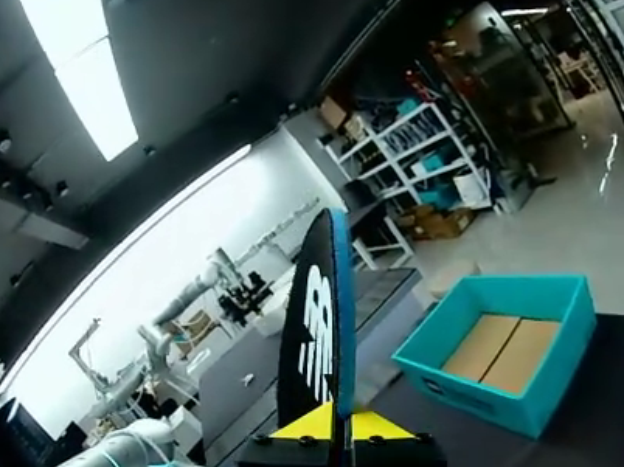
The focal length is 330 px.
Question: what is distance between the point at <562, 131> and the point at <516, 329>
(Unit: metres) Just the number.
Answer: 5.08

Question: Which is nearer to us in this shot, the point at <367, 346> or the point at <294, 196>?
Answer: point at <367, 346>

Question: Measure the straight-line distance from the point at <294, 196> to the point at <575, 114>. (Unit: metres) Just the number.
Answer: 5.14

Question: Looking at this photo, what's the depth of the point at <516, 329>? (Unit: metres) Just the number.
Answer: 0.66

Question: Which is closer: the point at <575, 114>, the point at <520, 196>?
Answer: point at <520, 196>

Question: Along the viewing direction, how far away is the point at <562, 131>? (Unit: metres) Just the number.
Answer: 3.87

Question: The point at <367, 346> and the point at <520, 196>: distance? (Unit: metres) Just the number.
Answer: 2.70

